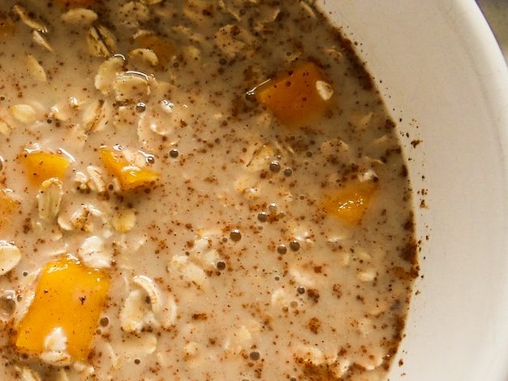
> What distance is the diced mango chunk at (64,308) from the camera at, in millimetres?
about 242 millimetres
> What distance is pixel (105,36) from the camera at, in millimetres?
about 251 millimetres
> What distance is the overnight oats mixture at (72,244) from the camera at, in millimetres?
about 246 millimetres
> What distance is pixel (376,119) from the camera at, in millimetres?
about 250 millimetres
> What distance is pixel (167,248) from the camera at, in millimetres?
about 245 millimetres
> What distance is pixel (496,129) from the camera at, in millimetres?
about 222 millimetres
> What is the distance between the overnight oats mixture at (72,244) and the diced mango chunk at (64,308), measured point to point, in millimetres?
about 12 millimetres
